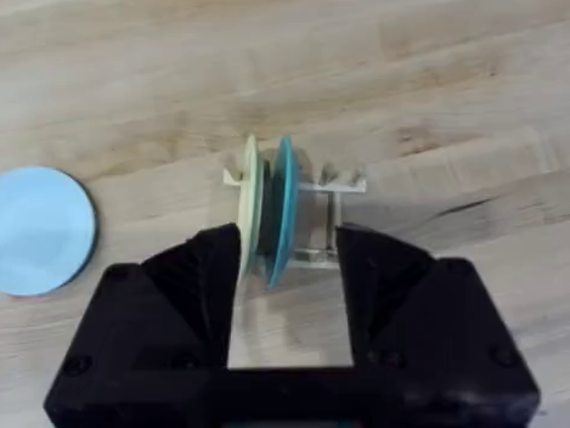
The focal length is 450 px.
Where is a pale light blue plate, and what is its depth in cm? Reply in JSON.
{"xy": [30, 229], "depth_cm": 39.8}
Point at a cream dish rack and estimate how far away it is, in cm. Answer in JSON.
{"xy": [334, 186], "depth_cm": 39.8}
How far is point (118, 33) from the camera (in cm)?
42.8
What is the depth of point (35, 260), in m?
0.393
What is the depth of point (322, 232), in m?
0.400
